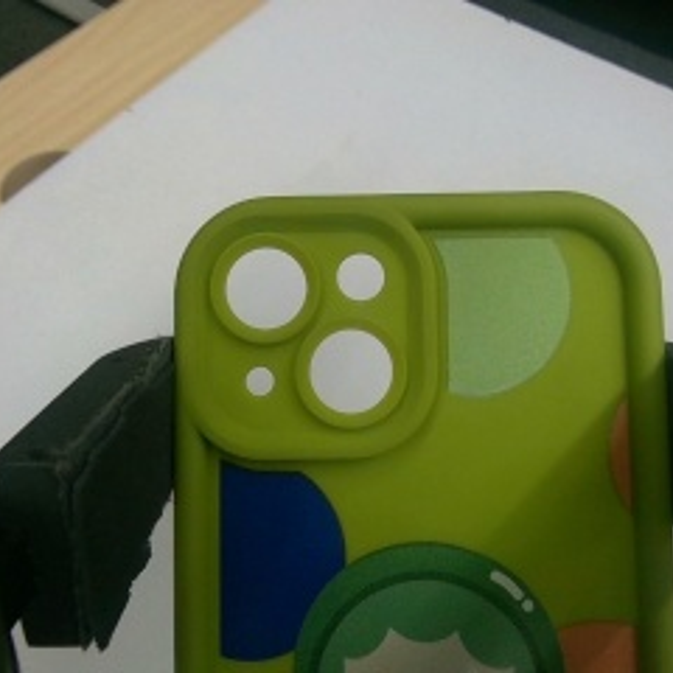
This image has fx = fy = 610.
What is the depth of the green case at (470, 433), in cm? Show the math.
Physical size ≈ 6.7 cm
Opposite edges: (178, 433), (663, 433)
Size in the image = 663 - 178 = 485 px
Depth = focal length * physical size / size in the image = 610 * 6.7 / 485 = 8.4 cm
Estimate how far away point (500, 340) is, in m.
0.085
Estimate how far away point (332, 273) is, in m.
0.086
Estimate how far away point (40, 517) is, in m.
0.062
